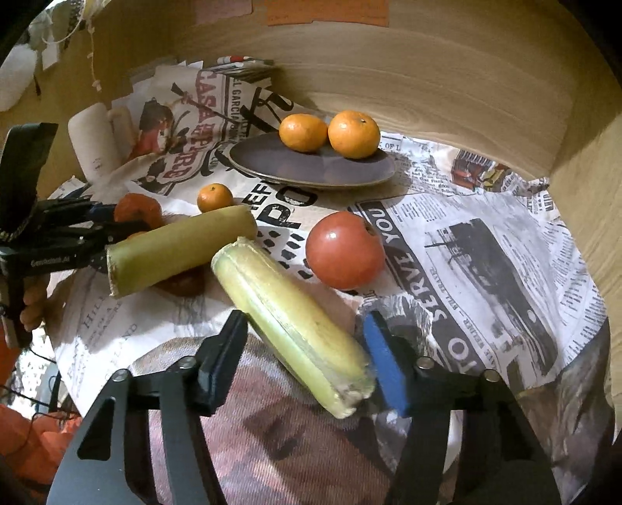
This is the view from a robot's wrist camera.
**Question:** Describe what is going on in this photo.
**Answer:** Produce, including a long yellow-green item that looks like corn in its husk and a red tomato, is spread over printed newspaper-style sheets. Black gripper jaws reach in from the bottom, and another black device is at the left. Behind the produce is a light wood-look surface.

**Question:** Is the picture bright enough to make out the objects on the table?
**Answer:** Yes, it's well lit

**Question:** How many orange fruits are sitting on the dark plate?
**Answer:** Two

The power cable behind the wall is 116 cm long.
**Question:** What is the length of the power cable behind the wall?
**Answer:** 116 cm

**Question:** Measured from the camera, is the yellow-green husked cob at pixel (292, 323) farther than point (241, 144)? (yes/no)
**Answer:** no

